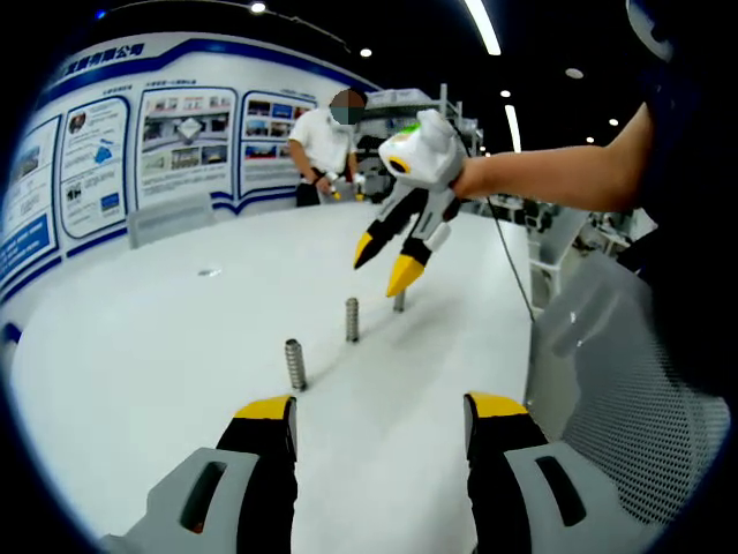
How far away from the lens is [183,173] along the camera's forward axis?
4.602 feet

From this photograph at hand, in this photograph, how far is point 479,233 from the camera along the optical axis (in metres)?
0.975

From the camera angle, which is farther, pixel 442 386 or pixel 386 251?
pixel 386 251

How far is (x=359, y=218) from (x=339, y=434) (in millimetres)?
967

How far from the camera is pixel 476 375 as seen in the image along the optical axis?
0.247m

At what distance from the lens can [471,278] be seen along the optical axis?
504 mm

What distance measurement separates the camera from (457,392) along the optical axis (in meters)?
0.224

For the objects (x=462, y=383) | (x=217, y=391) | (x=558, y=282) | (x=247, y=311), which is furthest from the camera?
(x=558, y=282)

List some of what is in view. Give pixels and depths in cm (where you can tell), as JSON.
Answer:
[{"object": "standing person", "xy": [329, 140], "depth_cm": 138.7}, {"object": "mesh chair", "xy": [610, 391]}]

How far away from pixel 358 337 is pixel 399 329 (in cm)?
6.0

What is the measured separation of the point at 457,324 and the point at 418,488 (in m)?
0.243

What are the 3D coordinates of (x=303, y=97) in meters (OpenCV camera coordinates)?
(-0.793, -2.055, 2.048)

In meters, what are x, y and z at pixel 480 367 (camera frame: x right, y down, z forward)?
(0.124, 0.100, 0.259)

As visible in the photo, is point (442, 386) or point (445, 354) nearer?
point (442, 386)

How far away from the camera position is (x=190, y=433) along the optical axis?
14.0cm

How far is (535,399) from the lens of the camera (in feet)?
0.718

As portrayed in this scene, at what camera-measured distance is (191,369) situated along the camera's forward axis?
0.682 feet

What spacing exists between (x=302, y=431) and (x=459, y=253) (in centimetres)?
62.5
